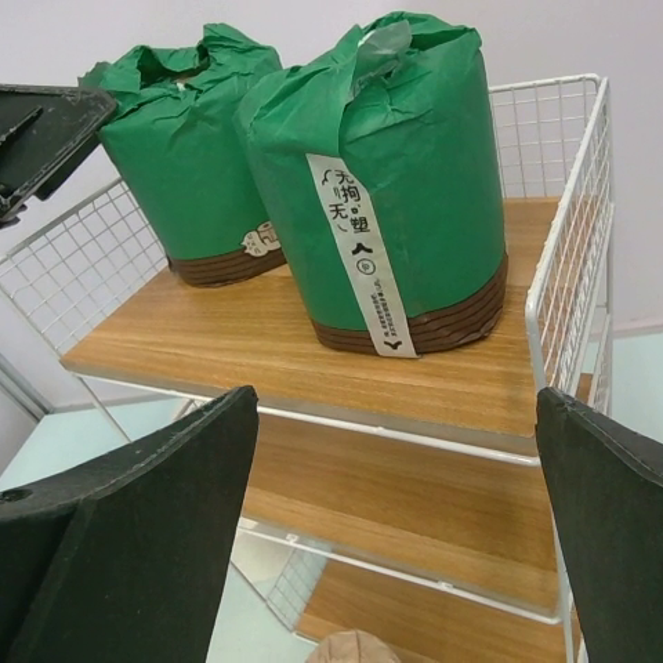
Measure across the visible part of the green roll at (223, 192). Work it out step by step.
Physical size ≈ 14.2 cm
Edge pixels: (171, 48), (252, 273)
Size in the image = √((252 - 171)² + (273 - 48)²) = 239 px
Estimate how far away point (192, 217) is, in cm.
31.8
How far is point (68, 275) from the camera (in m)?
0.839
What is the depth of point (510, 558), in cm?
33.4
